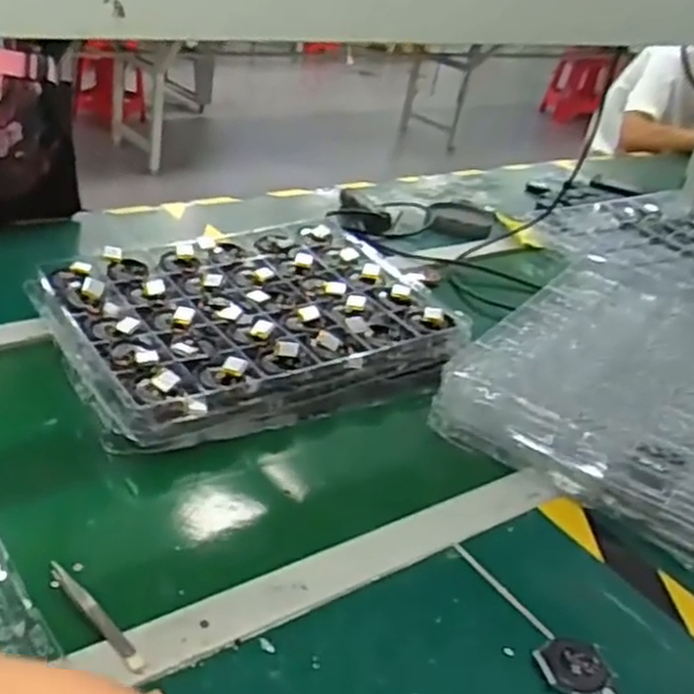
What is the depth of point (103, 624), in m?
0.527
